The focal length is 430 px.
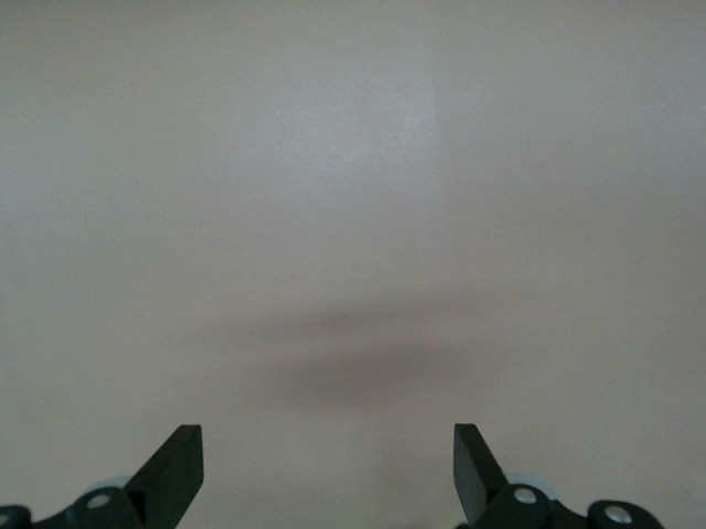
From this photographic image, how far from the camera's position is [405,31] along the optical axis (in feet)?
1.79

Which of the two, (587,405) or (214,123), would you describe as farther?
(587,405)

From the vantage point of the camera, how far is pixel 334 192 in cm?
57.7

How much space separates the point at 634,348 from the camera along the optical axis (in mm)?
612

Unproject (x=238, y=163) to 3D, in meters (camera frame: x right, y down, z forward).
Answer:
(-0.157, -0.142, 0.571)

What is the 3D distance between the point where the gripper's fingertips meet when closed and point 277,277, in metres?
0.45

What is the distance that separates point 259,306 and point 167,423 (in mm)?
229

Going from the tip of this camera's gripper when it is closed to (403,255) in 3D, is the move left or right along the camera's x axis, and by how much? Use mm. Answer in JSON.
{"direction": "right", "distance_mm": 75}

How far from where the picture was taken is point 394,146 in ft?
1.86

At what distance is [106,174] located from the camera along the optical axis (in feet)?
1.88

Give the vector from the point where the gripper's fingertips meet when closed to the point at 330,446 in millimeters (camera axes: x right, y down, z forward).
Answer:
(-28, 202, 470)

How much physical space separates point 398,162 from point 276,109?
176mm

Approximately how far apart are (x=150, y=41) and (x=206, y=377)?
459 mm

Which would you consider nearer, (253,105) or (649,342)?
(253,105)

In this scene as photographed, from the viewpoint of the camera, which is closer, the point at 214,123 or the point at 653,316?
the point at 214,123

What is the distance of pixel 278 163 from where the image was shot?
0.57 meters

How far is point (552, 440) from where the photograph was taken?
633 millimetres

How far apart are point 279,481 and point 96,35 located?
2.184 ft

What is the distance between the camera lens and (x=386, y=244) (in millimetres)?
588

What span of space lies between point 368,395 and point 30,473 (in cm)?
52.4

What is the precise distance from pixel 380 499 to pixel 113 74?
2.324 feet

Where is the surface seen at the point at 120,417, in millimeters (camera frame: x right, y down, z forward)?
(-348, 219, 626)

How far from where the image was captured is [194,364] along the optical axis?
0.61 metres

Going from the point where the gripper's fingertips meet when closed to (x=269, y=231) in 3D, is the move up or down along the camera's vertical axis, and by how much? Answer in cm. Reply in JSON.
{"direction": "up", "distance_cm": 11.3}

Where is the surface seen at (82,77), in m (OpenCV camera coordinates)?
(-0.358, -0.251, 0.553)
